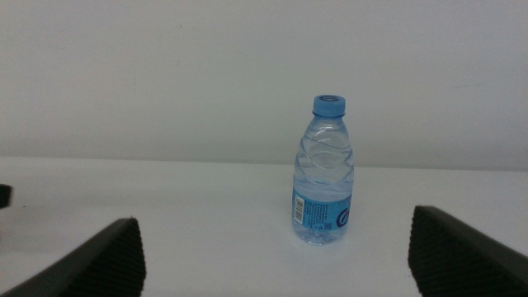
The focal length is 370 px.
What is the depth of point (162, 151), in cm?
67.0
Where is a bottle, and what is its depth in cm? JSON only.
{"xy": [323, 176], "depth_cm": 37.1}
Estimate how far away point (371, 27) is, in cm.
56.9
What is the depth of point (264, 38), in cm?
58.1
